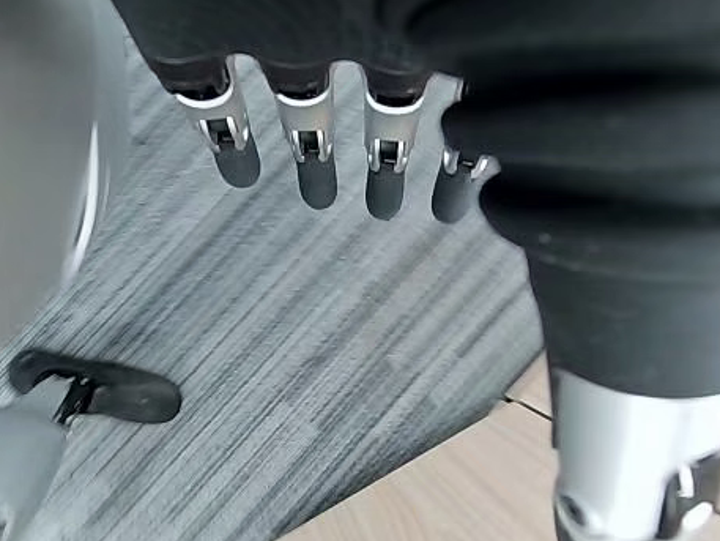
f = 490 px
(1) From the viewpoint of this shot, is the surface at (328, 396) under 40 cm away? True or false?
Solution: false
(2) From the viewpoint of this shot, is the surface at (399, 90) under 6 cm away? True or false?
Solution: false
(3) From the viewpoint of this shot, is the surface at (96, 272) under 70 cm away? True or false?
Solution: true
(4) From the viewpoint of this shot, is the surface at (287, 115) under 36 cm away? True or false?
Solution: true
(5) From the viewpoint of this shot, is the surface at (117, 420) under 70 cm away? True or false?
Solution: true
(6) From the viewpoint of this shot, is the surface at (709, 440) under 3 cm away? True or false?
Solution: false
